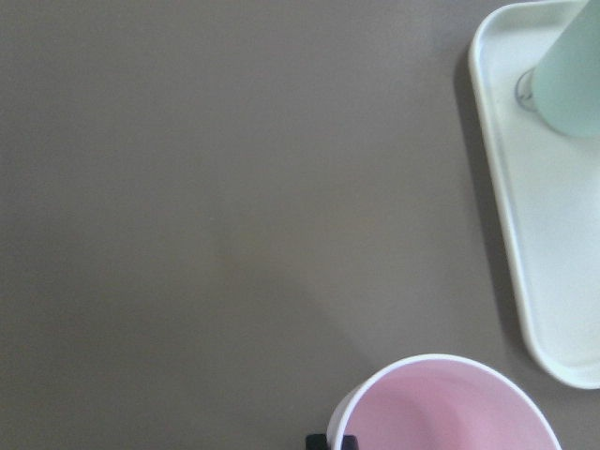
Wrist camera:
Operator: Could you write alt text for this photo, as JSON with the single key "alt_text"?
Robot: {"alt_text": "A pink cup in the foreground on a grey-brown surface, with a pale blue-green cup on a white tray to the right."}
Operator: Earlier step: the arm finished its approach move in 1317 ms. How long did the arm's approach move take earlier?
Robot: 1317 ms
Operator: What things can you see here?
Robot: A pink cup, a pale blue-green cup, a white tray and a plain grey-brown surface.
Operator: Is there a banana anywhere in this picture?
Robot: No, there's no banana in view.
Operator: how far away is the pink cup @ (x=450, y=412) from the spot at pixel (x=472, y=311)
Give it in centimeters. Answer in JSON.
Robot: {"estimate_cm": 7.1}
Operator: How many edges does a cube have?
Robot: A cube has 12 edges.
